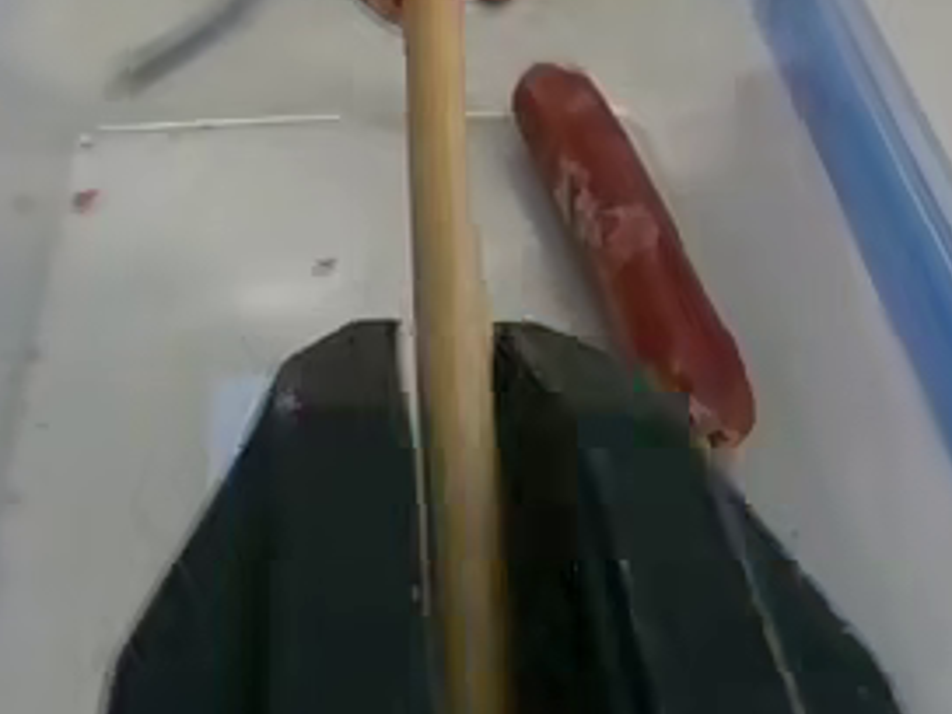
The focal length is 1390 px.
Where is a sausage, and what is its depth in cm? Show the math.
Pixel: (670, 330)
Endpoints: (590, 279), (677, 234)
Size in the image = sqrt((677 - 590)^2 + (279 - 234)^2) = 98 px
True size: about 1.5 cm
Distance = focal length * true size / size in the image = 1390 * 1.5 / 98 = 21.3 cm
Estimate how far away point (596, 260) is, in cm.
22.1
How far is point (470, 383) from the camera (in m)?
0.086
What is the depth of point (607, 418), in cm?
7.7
